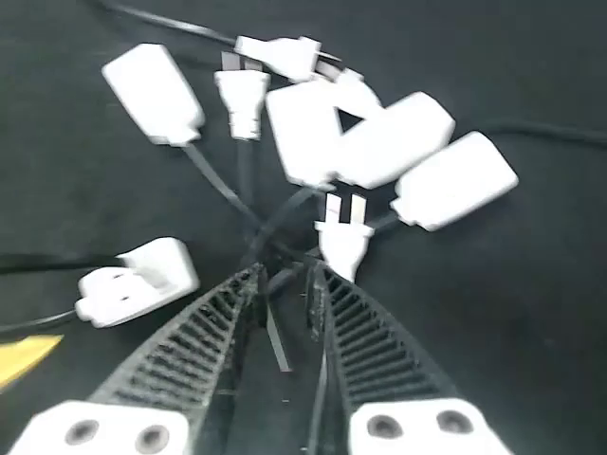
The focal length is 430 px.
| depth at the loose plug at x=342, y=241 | 21.3 cm. |
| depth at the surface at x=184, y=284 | 21.0 cm. |
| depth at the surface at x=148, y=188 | 24.5 cm. |
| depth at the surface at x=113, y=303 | 21.0 cm. |
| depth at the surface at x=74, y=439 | 7.3 cm. |
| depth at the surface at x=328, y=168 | 22.3 cm. |
